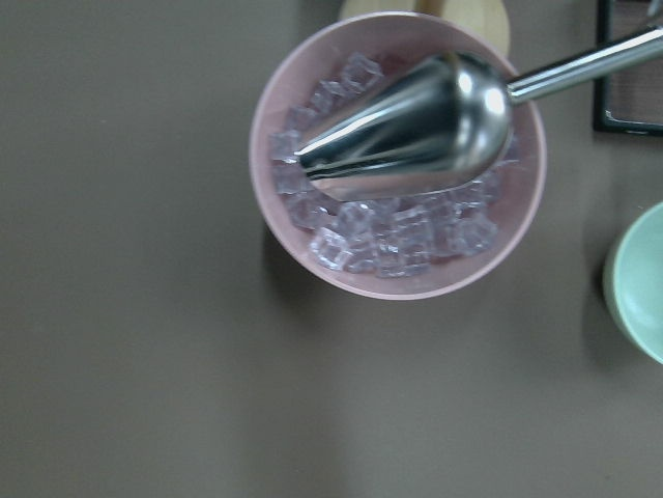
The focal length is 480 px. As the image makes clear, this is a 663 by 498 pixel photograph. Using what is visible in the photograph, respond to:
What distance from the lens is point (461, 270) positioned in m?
0.330

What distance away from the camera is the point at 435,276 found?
33.9 cm

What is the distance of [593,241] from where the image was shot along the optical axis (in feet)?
1.349

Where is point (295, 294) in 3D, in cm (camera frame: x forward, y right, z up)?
(41.2, -3.2, -4.0)

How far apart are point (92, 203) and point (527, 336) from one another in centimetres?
39.3

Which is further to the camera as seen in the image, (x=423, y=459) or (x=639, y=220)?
(x=423, y=459)

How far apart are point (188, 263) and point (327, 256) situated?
0.140 metres

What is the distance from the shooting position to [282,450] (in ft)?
1.317

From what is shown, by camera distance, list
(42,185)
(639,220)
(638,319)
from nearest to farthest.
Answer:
(639,220), (638,319), (42,185)

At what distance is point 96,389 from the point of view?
40.7 centimetres

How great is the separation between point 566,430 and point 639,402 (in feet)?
0.221

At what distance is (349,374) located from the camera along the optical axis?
405 mm

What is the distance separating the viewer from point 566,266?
16.15 inches

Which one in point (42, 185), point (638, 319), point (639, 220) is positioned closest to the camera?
point (639, 220)

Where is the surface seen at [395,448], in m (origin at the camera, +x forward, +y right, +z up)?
(0.400, 0.052, -0.168)

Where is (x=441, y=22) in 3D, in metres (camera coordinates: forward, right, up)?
(0.317, 0.072, 0.149)

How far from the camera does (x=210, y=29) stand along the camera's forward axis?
1.406 ft

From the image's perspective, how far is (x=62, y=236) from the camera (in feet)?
1.371

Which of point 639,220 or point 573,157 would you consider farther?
point 573,157

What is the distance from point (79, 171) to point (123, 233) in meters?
0.069

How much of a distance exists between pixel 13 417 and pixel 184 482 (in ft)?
0.516

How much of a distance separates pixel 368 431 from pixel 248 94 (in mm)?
307

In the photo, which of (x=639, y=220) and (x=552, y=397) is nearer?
(x=639, y=220)
